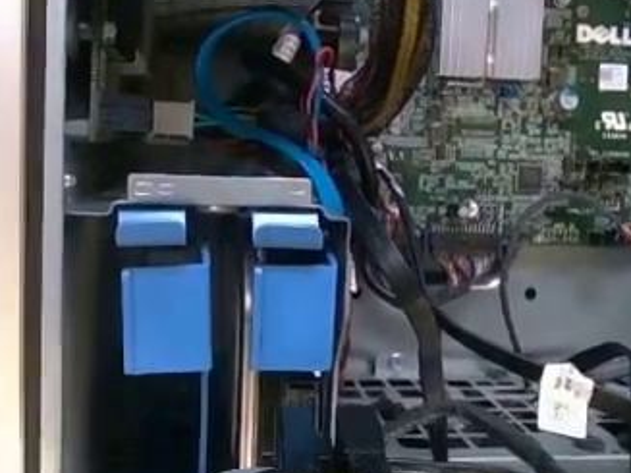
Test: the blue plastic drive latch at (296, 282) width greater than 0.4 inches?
Yes
